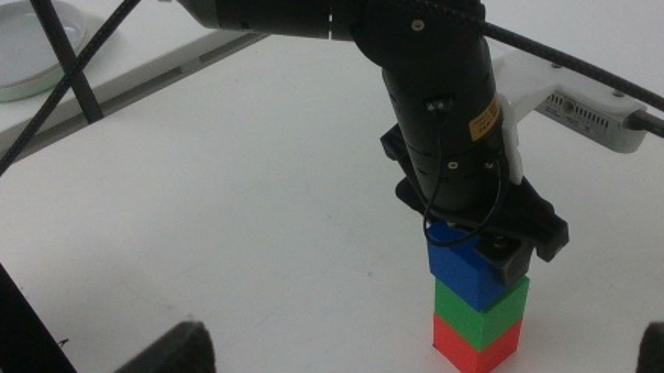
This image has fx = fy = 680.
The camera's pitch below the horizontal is 48°.
